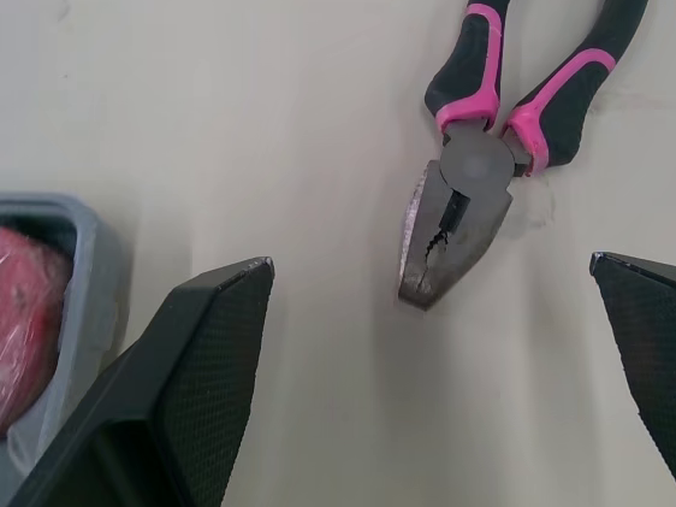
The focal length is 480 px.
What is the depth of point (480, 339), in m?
0.136
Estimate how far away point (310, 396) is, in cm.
13.1
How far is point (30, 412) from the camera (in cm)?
11.6
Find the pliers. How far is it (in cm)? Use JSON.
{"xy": [461, 204], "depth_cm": 13.7}
